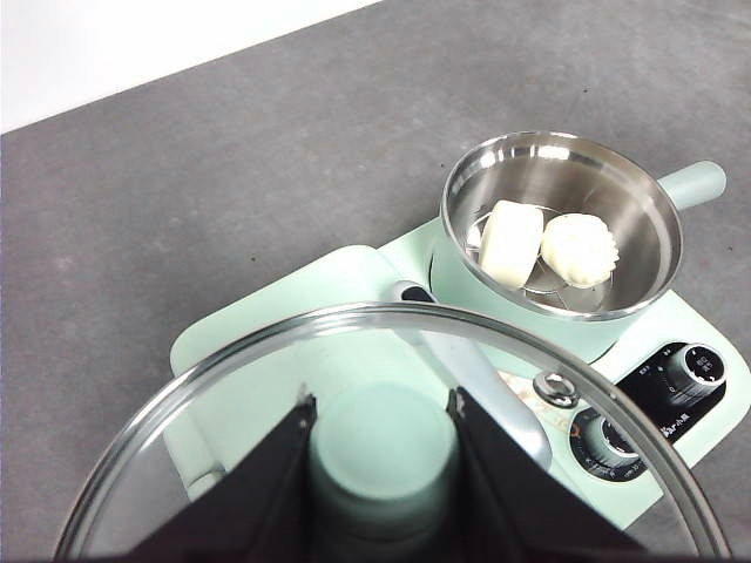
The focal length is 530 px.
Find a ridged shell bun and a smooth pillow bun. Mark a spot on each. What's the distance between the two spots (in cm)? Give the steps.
Ridged shell bun: pixel (579, 249), depth ≈ 36.4 cm
Smooth pillow bun: pixel (509, 242), depth ≈ 36.5 cm
Gap across the image ≈ 4.7 cm
Depth gap = 36.5 − 36.4 = 0.1 cm
Distance = √(gap across the image² + depth gap²) = √(4.7² + 0.1²) = 4.7 cm
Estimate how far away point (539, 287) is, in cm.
39.3
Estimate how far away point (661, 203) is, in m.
0.366
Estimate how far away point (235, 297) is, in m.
0.469
